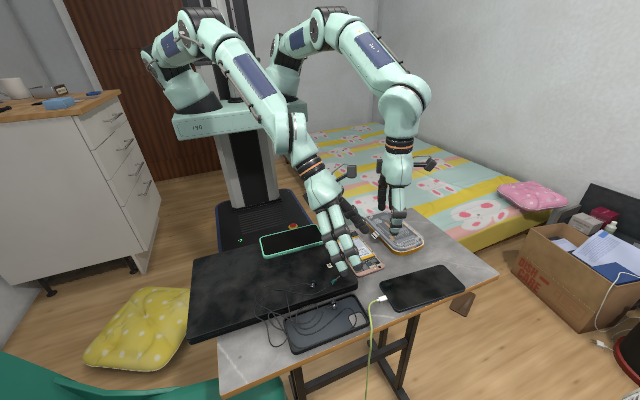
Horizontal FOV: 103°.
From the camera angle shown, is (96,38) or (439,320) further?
(96,38)

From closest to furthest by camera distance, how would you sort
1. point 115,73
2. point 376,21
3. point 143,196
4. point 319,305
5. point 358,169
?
point 319,305 < point 143,196 < point 358,169 < point 115,73 < point 376,21

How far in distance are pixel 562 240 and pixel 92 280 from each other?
2.44m

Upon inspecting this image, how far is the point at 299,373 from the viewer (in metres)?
0.59

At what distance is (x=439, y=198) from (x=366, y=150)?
86.0cm

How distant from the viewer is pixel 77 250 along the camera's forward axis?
125.8cm

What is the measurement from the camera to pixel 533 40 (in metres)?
1.41

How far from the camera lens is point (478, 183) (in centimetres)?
159.3

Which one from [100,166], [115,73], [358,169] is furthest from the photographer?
[115,73]

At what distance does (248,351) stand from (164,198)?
2144 millimetres

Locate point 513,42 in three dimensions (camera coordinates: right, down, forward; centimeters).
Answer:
(112.9, -91.9, 149.7)

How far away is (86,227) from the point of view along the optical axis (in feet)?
4.02

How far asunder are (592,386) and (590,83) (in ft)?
4.29

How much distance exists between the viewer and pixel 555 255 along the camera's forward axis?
1.10 m

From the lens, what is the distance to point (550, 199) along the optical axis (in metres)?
1.29

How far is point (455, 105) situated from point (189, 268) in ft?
7.07

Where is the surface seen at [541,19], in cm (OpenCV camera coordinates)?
(116.7, -95.1, 135.2)

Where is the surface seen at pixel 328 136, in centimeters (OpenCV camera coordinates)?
(8.4, -62.8, 253.9)

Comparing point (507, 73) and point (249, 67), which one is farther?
point (507, 73)

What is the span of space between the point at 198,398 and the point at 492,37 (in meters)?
2.22

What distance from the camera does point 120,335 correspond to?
3.452 feet

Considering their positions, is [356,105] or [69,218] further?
[356,105]

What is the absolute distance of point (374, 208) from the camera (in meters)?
1.42
